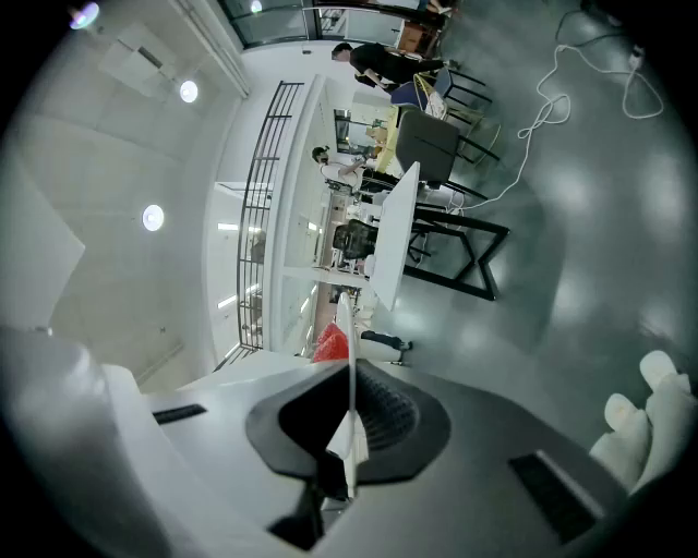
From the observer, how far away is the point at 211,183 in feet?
11.003

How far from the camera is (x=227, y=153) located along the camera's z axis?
3288 millimetres

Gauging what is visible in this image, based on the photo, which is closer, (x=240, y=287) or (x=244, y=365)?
(x=244, y=365)

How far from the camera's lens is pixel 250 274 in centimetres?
400.1

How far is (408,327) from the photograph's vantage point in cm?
212.3

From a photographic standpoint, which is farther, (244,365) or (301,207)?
(301,207)

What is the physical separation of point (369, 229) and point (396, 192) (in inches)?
42.90

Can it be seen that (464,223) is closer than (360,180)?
Yes

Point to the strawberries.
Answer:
[331,344]

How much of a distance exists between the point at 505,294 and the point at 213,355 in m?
7.184

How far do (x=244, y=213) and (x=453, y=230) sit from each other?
4579 mm

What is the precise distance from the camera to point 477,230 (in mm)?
1132

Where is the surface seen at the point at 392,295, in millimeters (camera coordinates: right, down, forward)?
(185, 77, 754)

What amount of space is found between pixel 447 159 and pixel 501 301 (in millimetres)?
976

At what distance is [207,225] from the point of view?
3.669m

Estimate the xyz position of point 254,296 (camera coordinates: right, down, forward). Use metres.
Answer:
(-2.706, 0.484, 4.156)

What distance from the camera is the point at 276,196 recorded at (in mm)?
3343

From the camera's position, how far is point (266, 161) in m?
3.427
